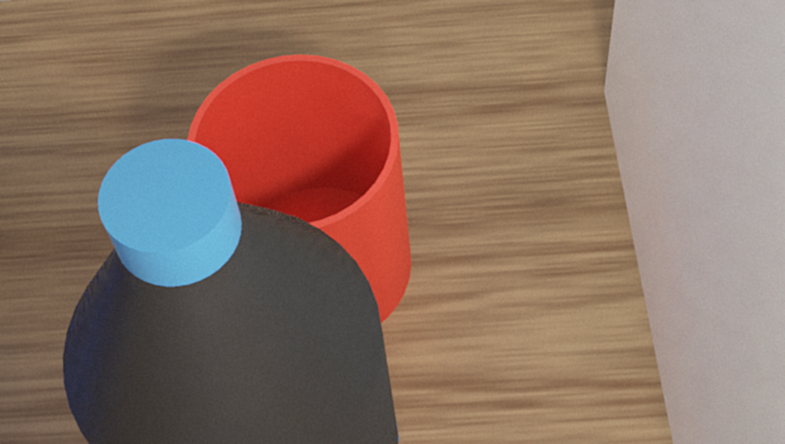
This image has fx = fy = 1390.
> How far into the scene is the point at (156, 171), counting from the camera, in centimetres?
31.7 cm
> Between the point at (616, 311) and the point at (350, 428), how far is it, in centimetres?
29.3 cm
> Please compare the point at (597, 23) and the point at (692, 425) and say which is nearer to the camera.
The point at (692, 425)
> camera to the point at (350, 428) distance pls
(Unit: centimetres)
36.6 cm
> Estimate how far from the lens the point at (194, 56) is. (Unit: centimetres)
72.5 cm
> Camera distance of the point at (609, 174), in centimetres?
67.3 cm
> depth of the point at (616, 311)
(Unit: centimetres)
63.6 cm
